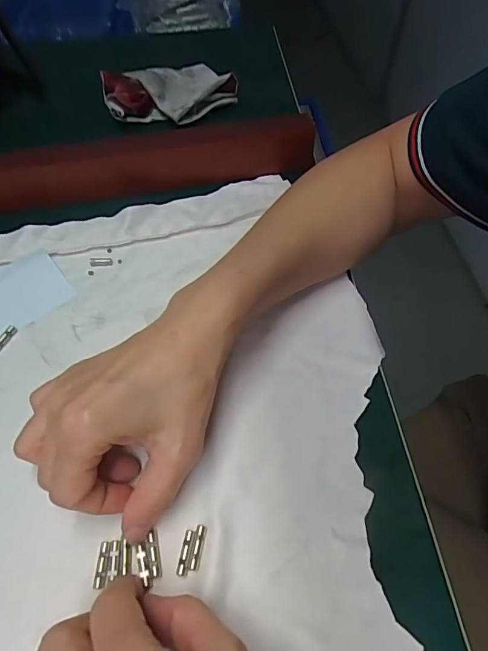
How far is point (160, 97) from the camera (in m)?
0.415
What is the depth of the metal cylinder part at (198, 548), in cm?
21.5
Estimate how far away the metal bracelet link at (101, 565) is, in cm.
21.2
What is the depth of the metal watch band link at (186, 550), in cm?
21.4
